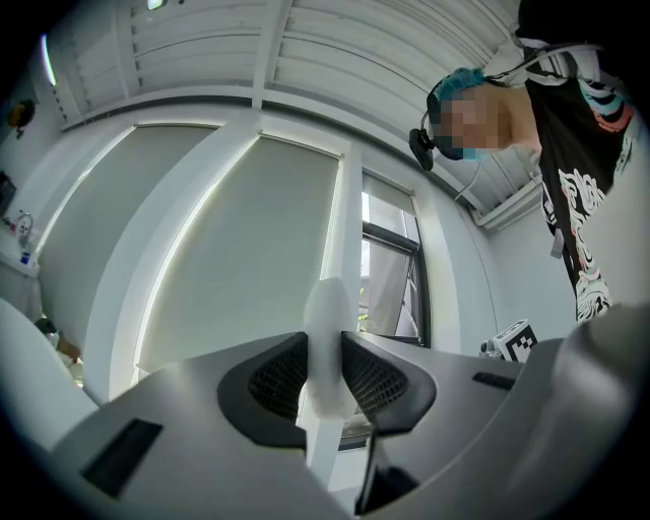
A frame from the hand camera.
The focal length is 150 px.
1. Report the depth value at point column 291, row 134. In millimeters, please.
approx. 1154 millimeters
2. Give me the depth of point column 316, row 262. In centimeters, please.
approx. 85 centimeters
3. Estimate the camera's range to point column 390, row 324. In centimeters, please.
approx. 124 centimeters
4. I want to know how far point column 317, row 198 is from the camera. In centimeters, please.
approx. 103 centimeters
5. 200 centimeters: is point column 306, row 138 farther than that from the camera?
nope
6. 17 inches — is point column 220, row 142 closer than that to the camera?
nope
